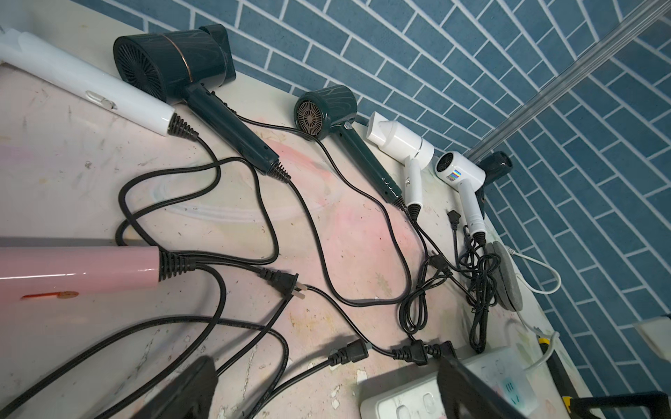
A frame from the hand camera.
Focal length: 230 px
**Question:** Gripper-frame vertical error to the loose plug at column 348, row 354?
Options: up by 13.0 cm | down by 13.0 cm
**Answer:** down by 13.0 cm

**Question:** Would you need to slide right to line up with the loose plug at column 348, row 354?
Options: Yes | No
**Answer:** Yes

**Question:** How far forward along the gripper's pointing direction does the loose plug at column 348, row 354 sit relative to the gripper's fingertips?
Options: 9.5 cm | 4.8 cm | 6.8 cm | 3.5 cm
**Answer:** 9.5 cm

